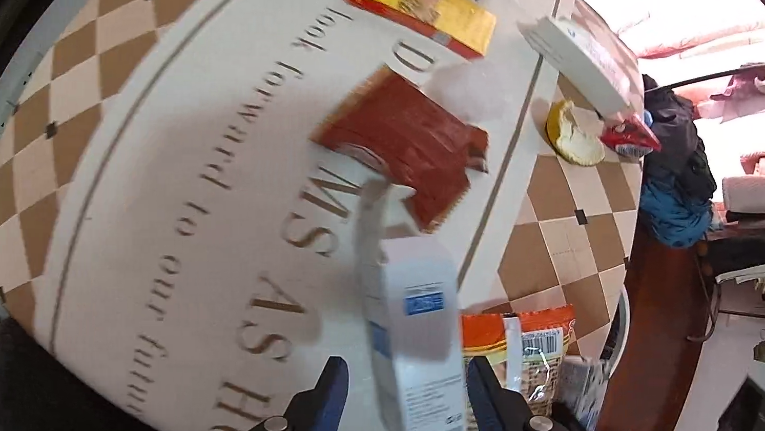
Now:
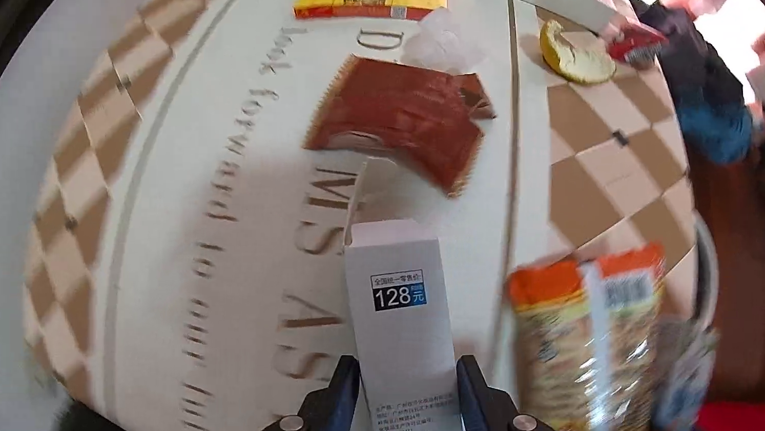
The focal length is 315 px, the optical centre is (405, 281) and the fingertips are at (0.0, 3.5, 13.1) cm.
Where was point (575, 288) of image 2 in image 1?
[499, 339]
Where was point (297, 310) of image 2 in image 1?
[268, 292]
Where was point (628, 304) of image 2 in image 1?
[540, 354]
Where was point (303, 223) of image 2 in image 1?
[292, 214]
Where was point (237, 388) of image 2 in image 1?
[193, 349]
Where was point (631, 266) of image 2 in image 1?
[546, 322]
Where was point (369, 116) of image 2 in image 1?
[382, 138]
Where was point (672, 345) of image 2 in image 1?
[579, 385]
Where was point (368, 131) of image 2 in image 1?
[377, 152]
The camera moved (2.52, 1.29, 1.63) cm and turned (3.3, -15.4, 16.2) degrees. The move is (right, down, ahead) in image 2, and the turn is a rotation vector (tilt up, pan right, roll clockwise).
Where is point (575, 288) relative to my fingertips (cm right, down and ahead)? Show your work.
Same point in image 1: (499, 339)
Lens distortion: too large to triangulate
Estimated depth ≈ 12.0 cm
Right of the camera ≈ 7.2 cm
Down from the camera ≈ 0.3 cm
Offset = (right, down, depth) - fingertips = (7.2, 0.3, 12.0) - (0.0, 3.5, 13.1) = (7.2, -3.2, -1.1) cm
Would the fingertips close on that exact spot? no
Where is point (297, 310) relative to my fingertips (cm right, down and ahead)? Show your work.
Same point in image 1: (268, 292)
Lens distortion: small
Without the rotation = (268, 292) rotated by (-3.3, 15.4, -16.2) degrees = (369, 333)
Shift in x = 369 - 297 = 72 px
Pixels from centre = 369 - 405 = -36 px
Depth = (focal length × move right - pixels from centre × move ahead) / shift = (315 × 2.52 - (-36) × 1.63) / 72 = (793.8 - (-58.68)) / 72 = 852.48 / 72 = 11.8 cm
Right of the camera ≈ -4.2 cm
Down from the camera ≈ 1.1 cm
Offset = (right, down, depth) - fingertips = (-4.2, 1.1, 11.8) - (0.0, 3.5, 13.1) = (-4.2, -2.4, -1.3) cm
Would the fingertips close on that exact spot? no
